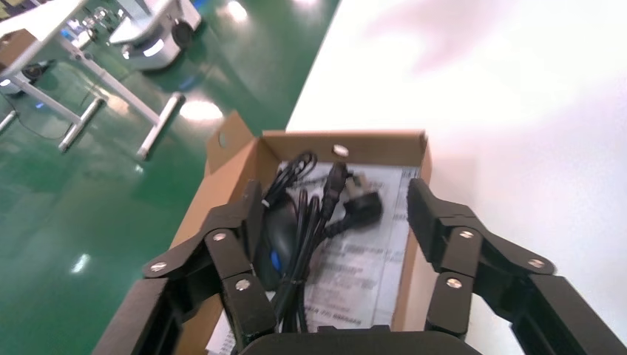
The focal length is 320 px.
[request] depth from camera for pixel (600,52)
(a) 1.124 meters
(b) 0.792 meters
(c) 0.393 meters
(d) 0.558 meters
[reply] (c)
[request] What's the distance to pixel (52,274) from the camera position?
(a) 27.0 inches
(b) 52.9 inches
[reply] (b)
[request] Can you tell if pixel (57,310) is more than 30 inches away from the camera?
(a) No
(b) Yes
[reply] (b)
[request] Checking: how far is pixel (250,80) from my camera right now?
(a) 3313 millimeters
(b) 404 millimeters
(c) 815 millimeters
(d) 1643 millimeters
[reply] (d)
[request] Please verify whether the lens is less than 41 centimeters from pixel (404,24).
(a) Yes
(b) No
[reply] (b)
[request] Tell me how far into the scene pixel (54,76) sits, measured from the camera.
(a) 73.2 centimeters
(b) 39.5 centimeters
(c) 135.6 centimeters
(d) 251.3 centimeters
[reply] (d)
